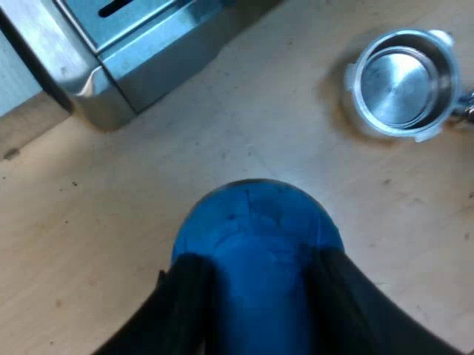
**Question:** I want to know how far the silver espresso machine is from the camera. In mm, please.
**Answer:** 217 mm

